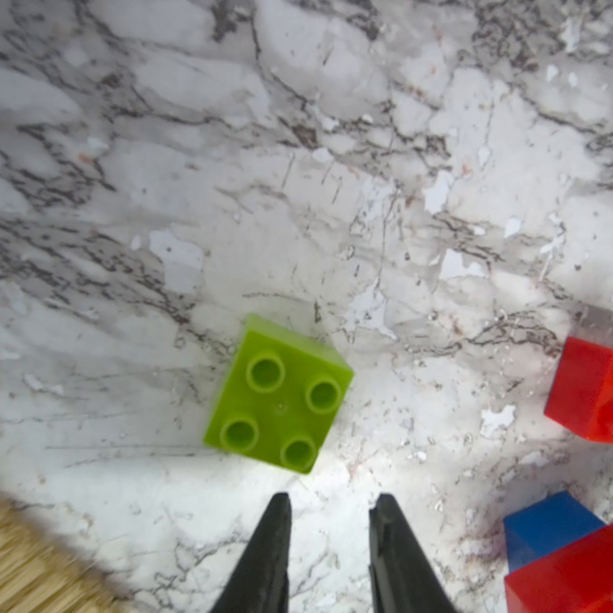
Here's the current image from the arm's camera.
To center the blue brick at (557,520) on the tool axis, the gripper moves nine centimetres right and four centimetres down.
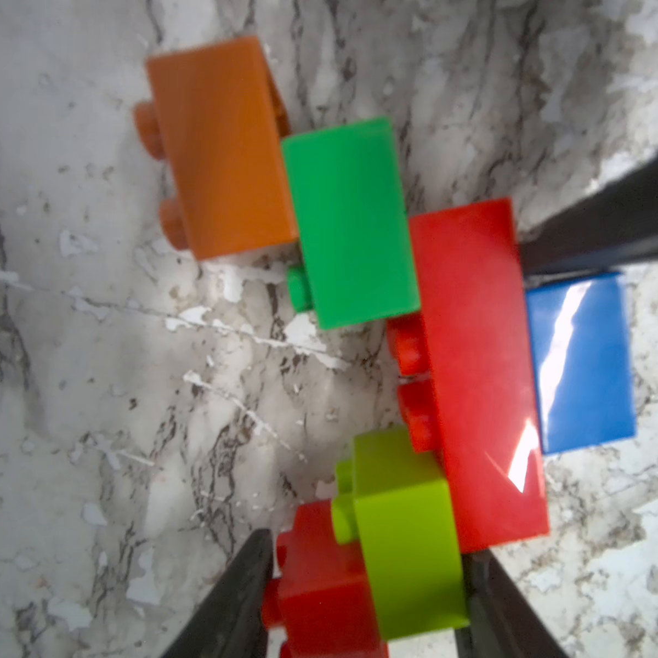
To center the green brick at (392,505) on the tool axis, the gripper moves one centimetre right and three centimetres up.
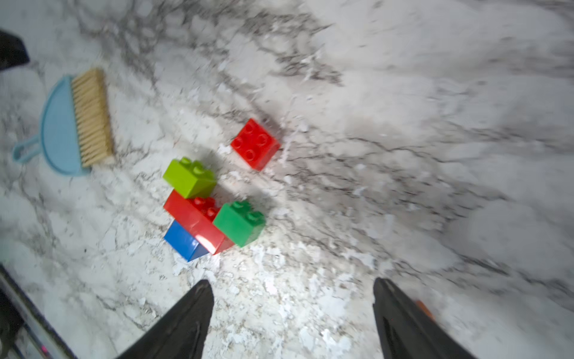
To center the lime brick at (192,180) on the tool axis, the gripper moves eight centimetres left and one centimetre up.
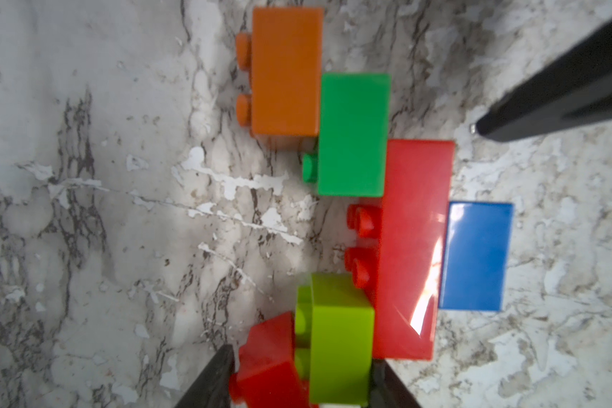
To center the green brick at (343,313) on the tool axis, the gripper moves one centimetre right and three centimetres up.
